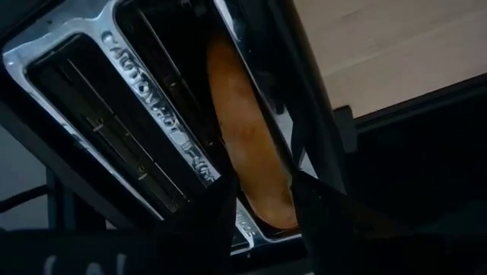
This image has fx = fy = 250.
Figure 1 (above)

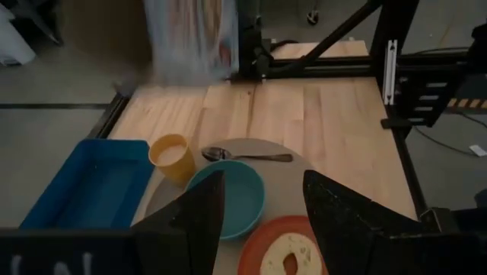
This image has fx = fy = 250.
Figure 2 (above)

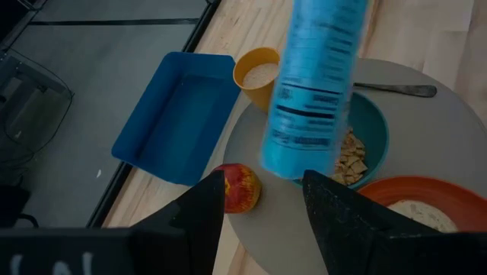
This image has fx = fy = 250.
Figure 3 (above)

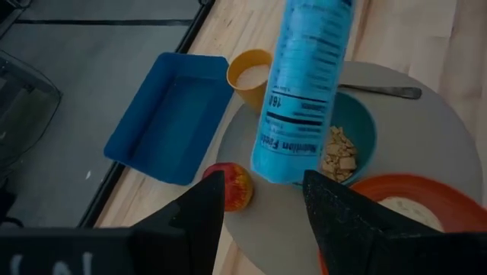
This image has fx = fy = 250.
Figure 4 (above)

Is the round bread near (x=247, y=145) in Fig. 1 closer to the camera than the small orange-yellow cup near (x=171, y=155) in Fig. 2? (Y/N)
Y

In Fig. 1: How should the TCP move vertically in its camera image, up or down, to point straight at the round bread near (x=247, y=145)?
up

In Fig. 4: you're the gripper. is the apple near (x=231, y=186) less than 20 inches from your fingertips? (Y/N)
Y

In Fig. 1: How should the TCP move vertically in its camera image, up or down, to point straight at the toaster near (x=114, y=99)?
up

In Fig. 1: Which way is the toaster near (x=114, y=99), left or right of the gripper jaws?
left

